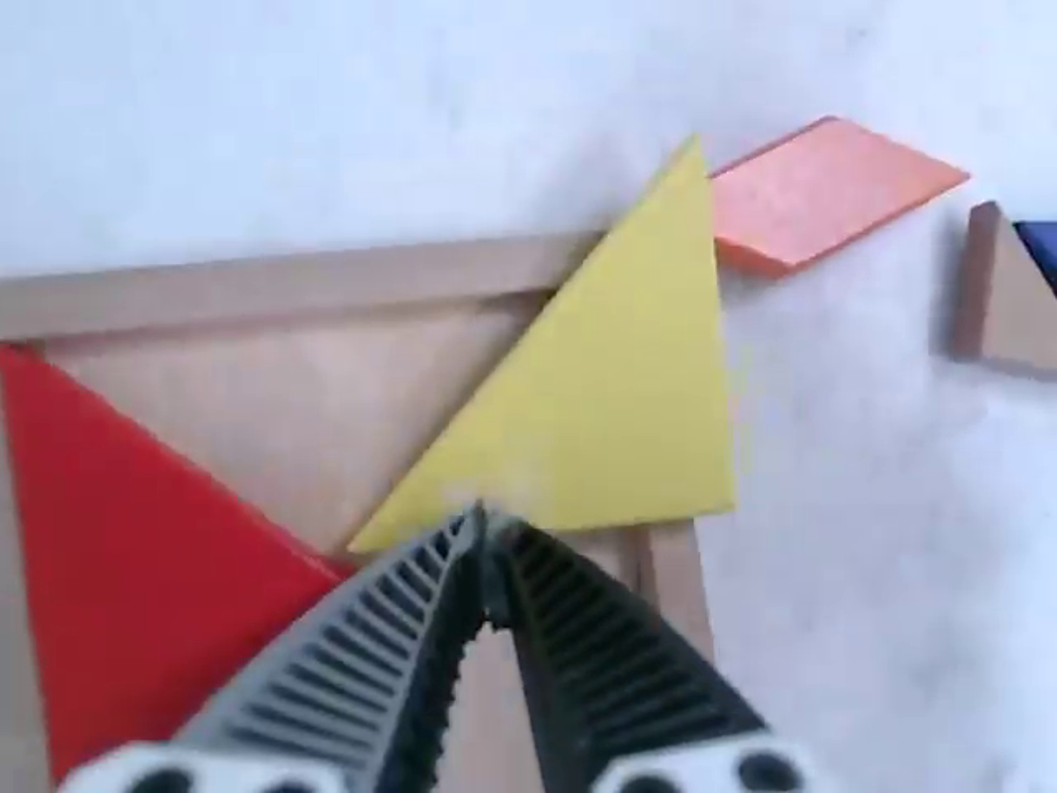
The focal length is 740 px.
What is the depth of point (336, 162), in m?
0.138
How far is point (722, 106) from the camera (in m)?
0.153
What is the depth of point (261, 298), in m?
0.125
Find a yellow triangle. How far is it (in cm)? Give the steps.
Position in the image: (597, 428)
Endpoints: (519, 341), (720, 509)
Apparent size = sqrt((720 - 519)**2 + (509 - 341)**2) = 262 px
True size ~ 4.6 cm
Distance = focal length * true size / apparent size = 740 * 4.6 / 262 = 13.0 cm
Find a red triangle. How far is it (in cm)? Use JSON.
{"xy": [159, 579], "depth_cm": 11.9}
